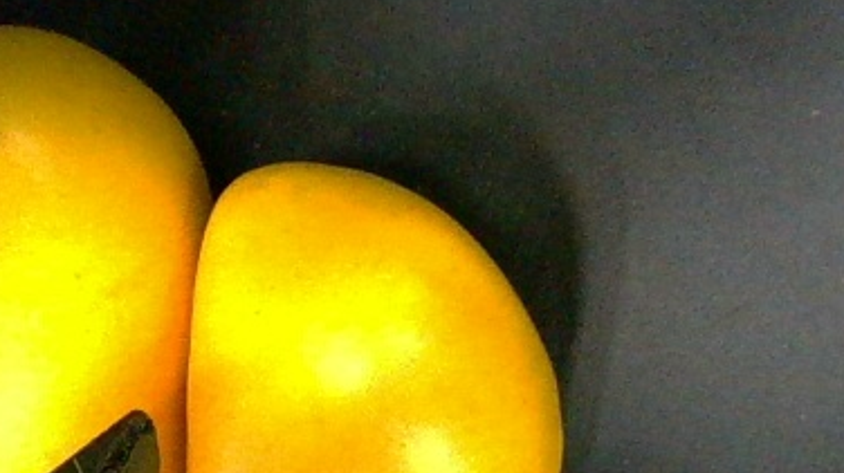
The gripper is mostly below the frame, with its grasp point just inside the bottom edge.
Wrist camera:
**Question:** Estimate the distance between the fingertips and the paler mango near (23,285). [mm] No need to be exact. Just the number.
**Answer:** 74

